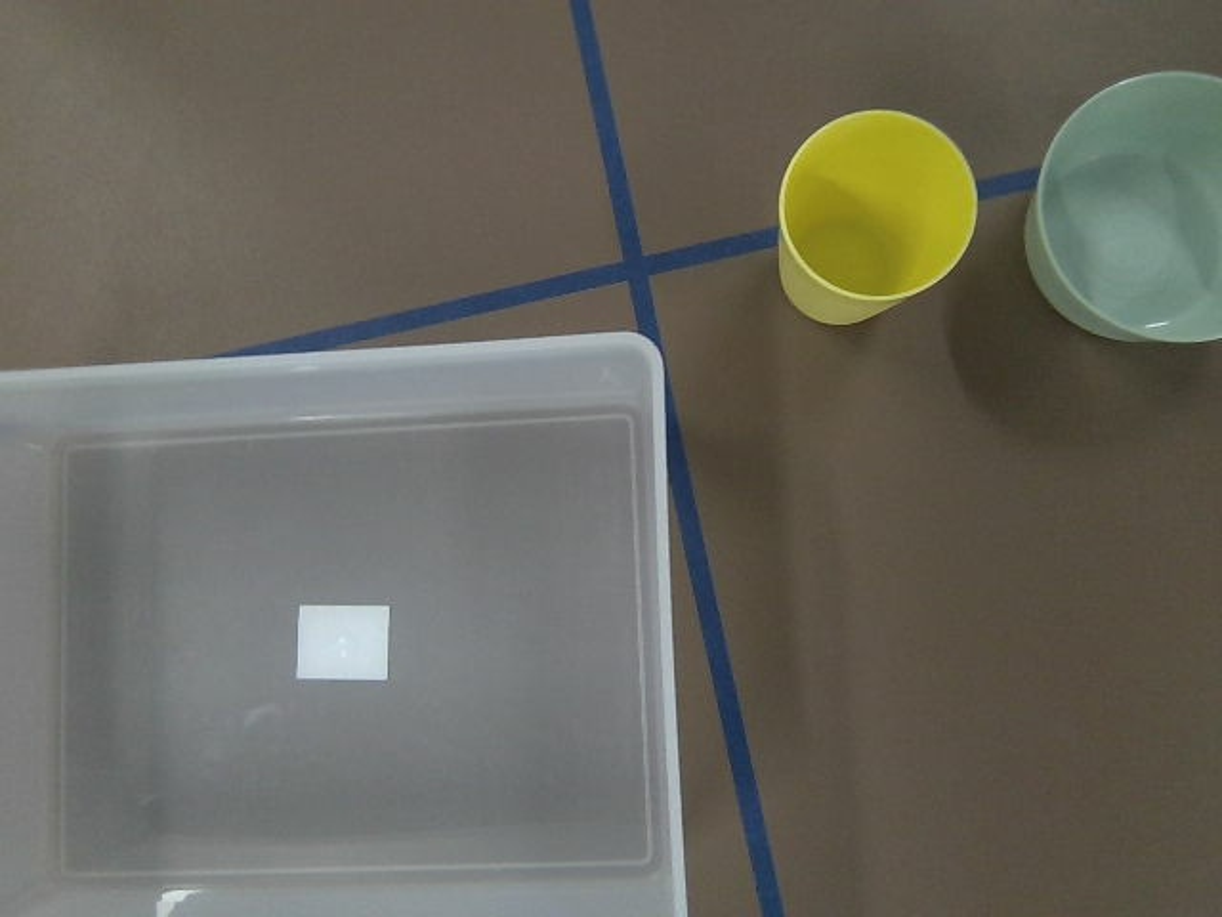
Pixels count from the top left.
How far should the jaws open to grab the small white label? Use inches. Number only. -> 1.8
Could you tell me how far apart the mint-green bowl at (1127, 205) and the yellow cup at (875, 190) really are? Use inches. Number only. -> 5.0
